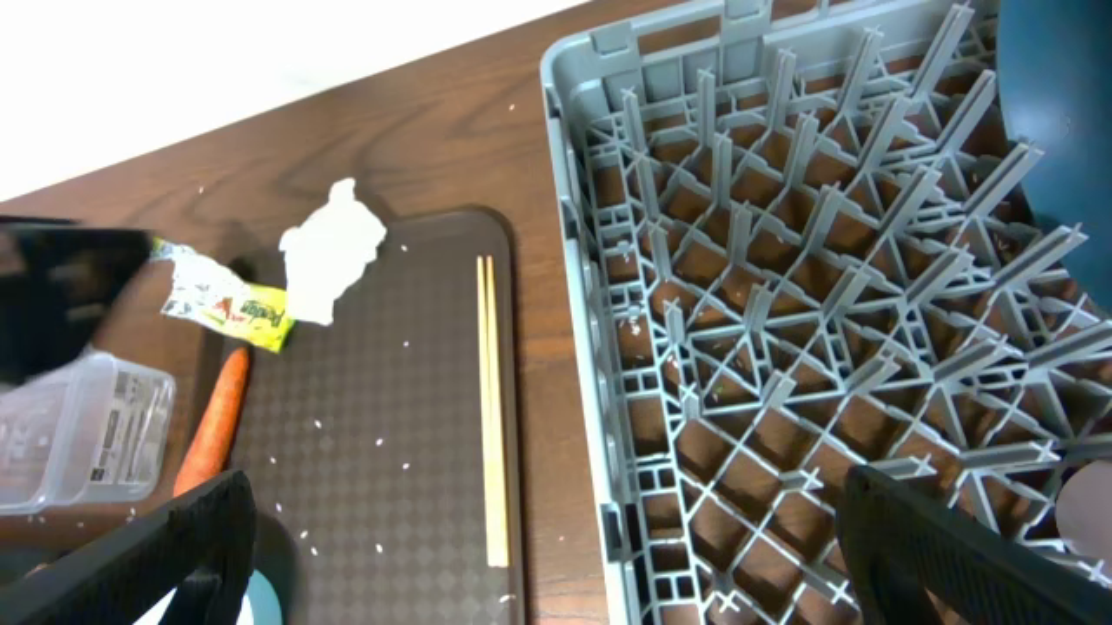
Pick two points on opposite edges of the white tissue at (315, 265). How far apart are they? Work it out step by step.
True size ≈ 11.6 cm
Opposite edges: (286, 309), (359, 203)
Apparent size = √((359 − 286)² + (309 − 203)²) = 129 px
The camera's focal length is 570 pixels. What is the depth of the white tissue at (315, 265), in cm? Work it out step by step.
Distance = focal length × true size / apparent size = 570 × 11.6 / 129 = 51.3 cm
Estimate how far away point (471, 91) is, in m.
0.546
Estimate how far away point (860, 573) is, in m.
0.075
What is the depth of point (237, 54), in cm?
54.0
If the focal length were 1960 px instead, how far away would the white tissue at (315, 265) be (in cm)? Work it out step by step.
Distance = focal length × true size / apparent size = 1960 × 11.6 / 129 = 176.2 cm
